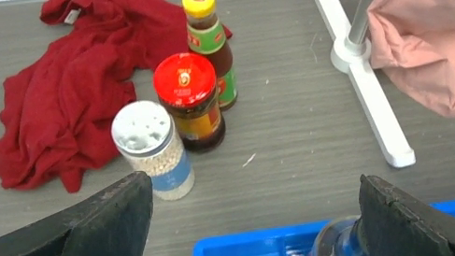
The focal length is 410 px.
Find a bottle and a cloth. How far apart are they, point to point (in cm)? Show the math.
Bottle: pixel (207, 42), depth ≈ 43.8 cm
Cloth: pixel (67, 93), depth ≈ 50.3 cm
Difference across the image ≈ 19.1 cm
Depth difference = 50.3 − 43.8 = 6.5 cm
Straight-line distance = √(difference across the image² + depth difference²) = √(19.1² + 6.5²) = 20.2 cm
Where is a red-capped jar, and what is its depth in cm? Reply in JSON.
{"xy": [186, 79], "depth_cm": 42.4}
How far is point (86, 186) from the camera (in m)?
0.515
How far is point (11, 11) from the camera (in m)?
0.650
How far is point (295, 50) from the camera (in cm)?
60.6
